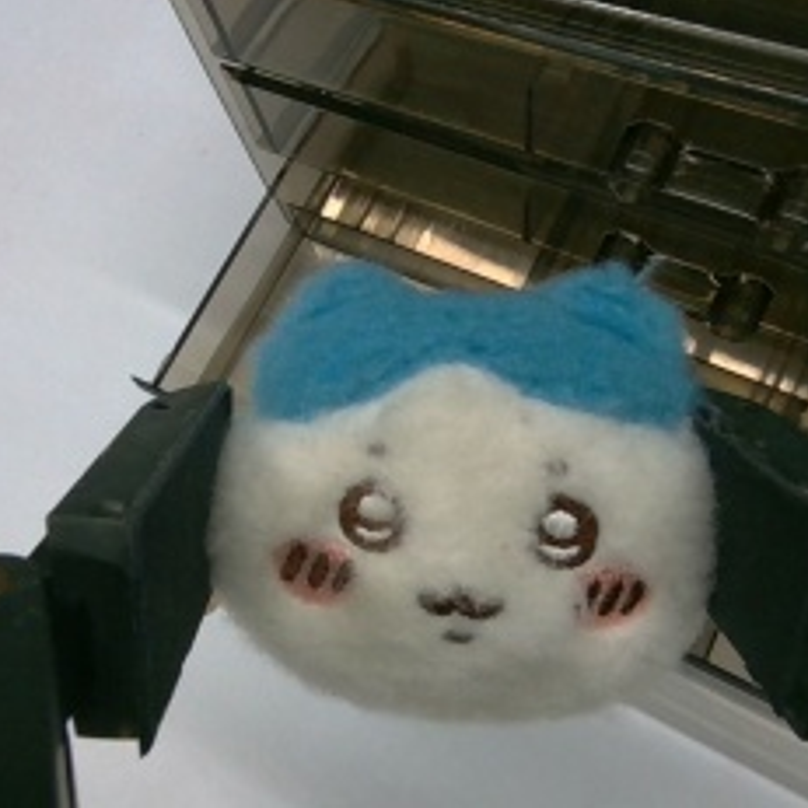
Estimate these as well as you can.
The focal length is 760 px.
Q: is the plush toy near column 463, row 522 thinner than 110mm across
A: yes
